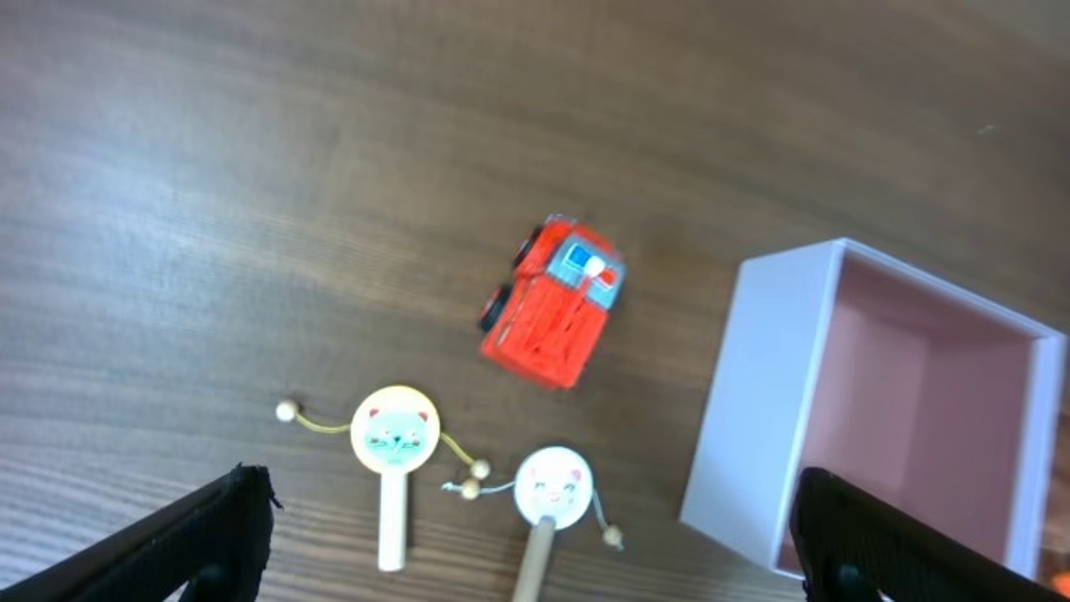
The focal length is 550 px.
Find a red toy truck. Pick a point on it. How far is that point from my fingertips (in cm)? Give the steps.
Where the fingertips would meet: at (529, 494), depth ≈ 9.5 cm
Red toy truck: at (544, 316), depth ≈ 28.4 cm
Ahead = object depth - fingertip depth = 28.4 - 9.5 = 18.9 cm
Right of the fingertips ≈ 0.6 cm
Down from the fingertips ≈ -2.6 cm
Total distance = √(ahead² + right² + down²) = √(18.9² + 0.6² + (-2.6)²) = 19.1 cm
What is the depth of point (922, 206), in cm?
45.1
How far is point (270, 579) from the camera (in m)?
0.300
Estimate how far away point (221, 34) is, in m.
0.317
